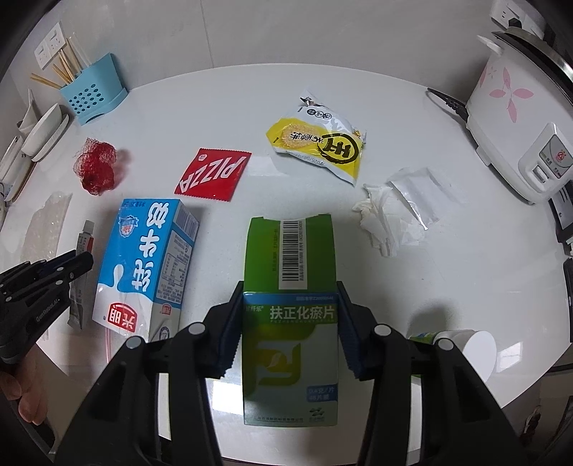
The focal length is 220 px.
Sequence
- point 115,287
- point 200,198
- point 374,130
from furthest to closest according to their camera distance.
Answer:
1. point 374,130
2. point 200,198
3. point 115,287

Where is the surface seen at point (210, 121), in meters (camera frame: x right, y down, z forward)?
(-0.107, -0.145, 0.246)

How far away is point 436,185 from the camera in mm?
200

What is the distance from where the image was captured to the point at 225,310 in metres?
0.09

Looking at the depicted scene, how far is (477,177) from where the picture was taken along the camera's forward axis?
0.709 ft

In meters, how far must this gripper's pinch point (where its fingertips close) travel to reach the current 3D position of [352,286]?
0.06

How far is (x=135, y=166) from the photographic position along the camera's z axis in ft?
0.72

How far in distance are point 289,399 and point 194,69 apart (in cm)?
51.3

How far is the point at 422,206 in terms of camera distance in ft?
0.59

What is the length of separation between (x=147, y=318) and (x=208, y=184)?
135mm

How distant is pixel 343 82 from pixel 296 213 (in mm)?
266

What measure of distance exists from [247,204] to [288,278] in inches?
4.19

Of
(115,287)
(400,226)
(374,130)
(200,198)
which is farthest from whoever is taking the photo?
(374,130)

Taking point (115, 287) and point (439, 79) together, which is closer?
point (115, 287)

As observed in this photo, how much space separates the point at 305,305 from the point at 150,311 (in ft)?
0.32

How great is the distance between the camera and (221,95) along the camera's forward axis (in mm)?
276

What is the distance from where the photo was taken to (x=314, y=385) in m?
0.08

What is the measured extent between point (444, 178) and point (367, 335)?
0.749ft

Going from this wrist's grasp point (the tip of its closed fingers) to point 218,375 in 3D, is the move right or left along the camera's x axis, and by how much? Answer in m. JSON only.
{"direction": "left", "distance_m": 0.027}

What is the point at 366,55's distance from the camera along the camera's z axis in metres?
0.29

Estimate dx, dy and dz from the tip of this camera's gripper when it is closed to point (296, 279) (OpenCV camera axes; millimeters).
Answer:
(1, -15, -25)

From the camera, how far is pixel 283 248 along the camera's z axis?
11.1cm

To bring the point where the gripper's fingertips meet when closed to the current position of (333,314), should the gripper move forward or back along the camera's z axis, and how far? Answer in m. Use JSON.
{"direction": "back", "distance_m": 0.033}

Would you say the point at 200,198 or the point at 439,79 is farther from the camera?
the point at 439,79

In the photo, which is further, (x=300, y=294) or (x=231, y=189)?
(x=231, y=189)

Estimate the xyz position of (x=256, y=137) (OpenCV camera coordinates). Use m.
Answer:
(-0.041, -0.108, 0.229)

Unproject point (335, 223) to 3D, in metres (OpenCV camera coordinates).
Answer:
(0.036, -0.009, 0.184)
